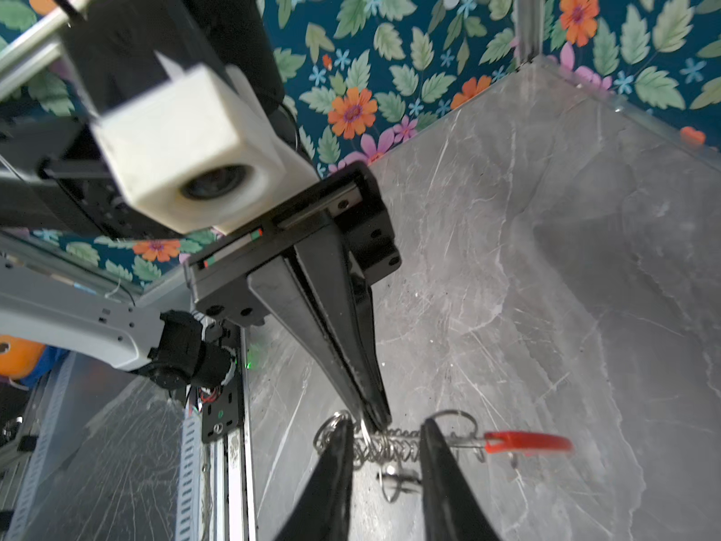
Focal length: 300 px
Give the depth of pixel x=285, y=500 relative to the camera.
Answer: Estimated at 402 millimetres.
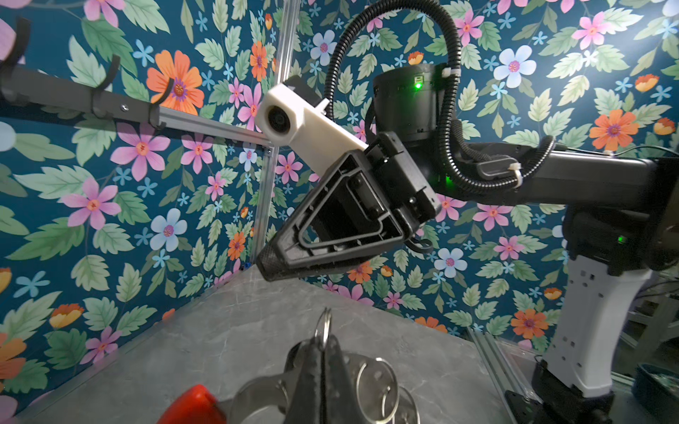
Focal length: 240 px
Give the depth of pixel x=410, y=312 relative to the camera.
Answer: Estimated at 778 millimetres.
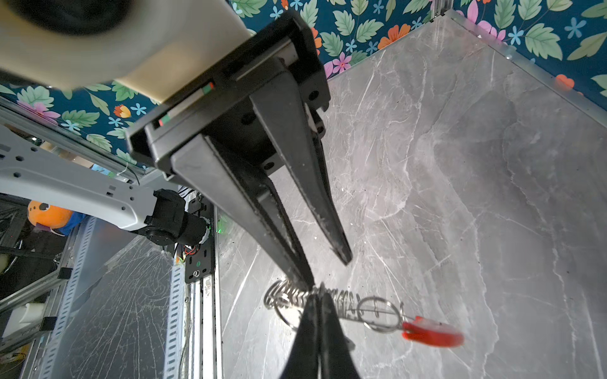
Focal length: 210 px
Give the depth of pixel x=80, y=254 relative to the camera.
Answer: Estimated at 629 millimetres.
